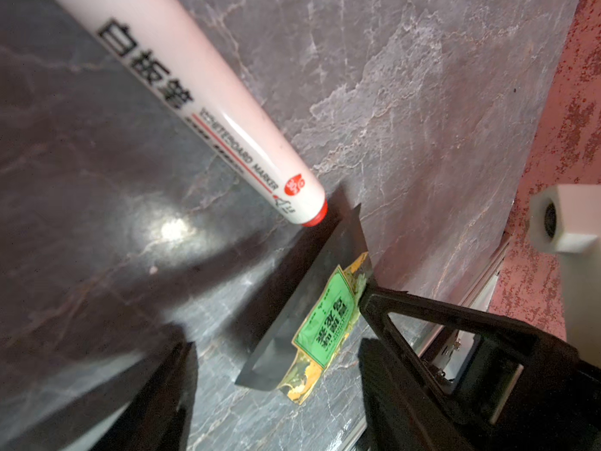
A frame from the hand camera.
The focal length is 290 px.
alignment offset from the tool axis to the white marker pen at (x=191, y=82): Left: 2 centimetres, up: 8 centimetres
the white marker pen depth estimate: 6 centimetres
